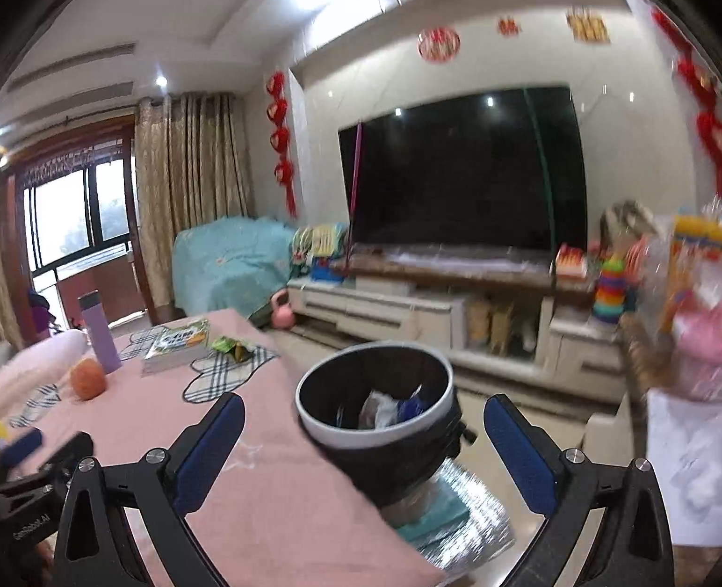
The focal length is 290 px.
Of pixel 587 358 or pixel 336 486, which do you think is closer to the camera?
pixel 336 486

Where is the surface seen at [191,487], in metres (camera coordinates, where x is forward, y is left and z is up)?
(0.058, 0.049, -0.055)

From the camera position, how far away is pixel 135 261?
199.7 centimetres

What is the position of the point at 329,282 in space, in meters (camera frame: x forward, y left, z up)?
(1.667, 0.180, 0.063)

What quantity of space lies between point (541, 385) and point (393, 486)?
900mm

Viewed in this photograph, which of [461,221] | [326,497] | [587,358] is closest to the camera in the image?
[326,497]

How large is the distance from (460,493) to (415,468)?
0.245 meters

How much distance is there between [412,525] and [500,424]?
0.388m

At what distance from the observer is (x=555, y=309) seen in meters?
0.876

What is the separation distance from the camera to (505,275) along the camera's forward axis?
96.3 cm

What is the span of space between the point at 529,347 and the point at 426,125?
1052 mm

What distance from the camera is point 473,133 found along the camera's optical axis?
3.259 feet

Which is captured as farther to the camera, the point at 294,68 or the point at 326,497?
the point at 294,68

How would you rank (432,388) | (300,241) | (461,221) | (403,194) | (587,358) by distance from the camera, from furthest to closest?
1. (300,241)
2. (403,194)
3. (461,221)
4. (587,358)
5. (432,388)

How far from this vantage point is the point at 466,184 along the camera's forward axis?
1.106 metres

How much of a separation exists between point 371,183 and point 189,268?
4.840 ft

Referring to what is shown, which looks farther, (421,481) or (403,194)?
(403,194)

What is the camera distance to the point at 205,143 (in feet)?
7.046

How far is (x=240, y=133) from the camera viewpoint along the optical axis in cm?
239.4

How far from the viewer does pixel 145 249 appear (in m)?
1.943

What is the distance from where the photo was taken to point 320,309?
66.31 inches

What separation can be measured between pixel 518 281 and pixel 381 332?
0.704 meters

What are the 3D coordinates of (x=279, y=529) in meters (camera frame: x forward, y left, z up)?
(0.176, 0.070, -0.198)
